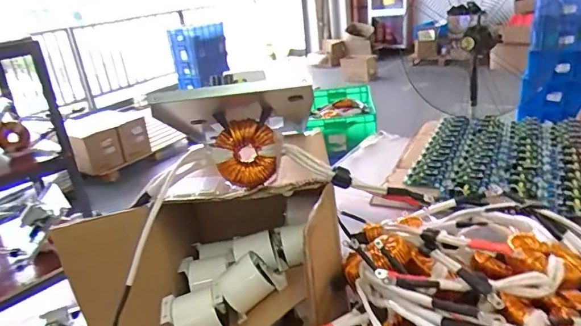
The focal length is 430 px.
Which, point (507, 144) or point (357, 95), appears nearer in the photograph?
point (507, 144)

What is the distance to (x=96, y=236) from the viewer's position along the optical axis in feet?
2.235

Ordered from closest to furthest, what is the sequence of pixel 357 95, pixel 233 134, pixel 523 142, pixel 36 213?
pixel 233 134 → pixel 523 142 → pixel 36 213 → pixel 357 95

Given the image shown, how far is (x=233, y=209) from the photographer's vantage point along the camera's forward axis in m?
0.880

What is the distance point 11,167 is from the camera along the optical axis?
56.04 inches

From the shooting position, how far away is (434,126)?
161.7 centimetres

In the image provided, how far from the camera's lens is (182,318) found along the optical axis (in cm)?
69.8

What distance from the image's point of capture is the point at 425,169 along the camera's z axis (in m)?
1.279

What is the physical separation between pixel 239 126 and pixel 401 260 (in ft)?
1.098

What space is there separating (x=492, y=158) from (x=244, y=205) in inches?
32.39

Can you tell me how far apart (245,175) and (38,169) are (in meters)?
1.022

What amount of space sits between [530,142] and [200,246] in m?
1.082

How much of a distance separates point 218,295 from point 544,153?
1093mm

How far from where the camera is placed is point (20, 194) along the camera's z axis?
96.94 inches

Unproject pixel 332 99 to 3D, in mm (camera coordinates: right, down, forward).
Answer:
(239, -363, 2463)

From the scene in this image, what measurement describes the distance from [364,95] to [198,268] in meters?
1.838

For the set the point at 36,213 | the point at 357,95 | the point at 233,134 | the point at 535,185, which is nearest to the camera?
the point at 233,134

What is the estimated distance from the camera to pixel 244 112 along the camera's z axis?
2.523ft

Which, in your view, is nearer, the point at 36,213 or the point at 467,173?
the point at 467,173

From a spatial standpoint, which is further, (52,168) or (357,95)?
(357,95)

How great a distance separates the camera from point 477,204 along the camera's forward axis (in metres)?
0.830

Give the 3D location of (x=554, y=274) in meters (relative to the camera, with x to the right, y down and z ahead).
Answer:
(0.381, 0.161, 0.621)

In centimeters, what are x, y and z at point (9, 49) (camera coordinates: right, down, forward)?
(-75.7, -30.7, 115.8)
